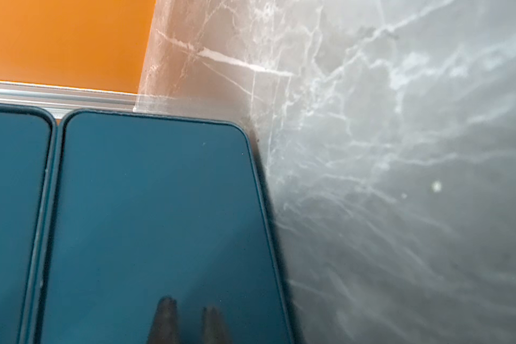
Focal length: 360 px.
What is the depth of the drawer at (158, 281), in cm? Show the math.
Real size ~ 7.1 cm
Endpoints: (46, 281), (281, 281)
Apparent size = 281 - 46 = 235 px
Depth = focal length * real size / apparent size = 360 * 7.1 / 235 = 10.9 cm
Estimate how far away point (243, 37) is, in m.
0.175
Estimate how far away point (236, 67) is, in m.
0.180
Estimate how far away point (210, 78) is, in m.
0.223
